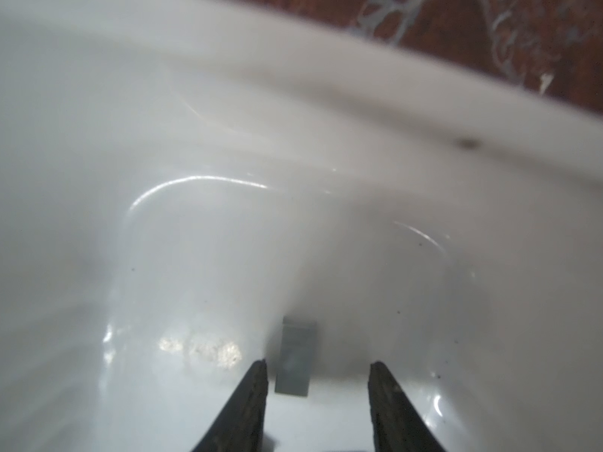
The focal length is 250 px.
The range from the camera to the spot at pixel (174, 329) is 9.8 centimeters.
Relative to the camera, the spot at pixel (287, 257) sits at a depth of 9.2 centimeters.
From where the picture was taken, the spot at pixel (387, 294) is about 9.3 centimeters away.
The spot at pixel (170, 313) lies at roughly 9.7 centimeters from the camera.
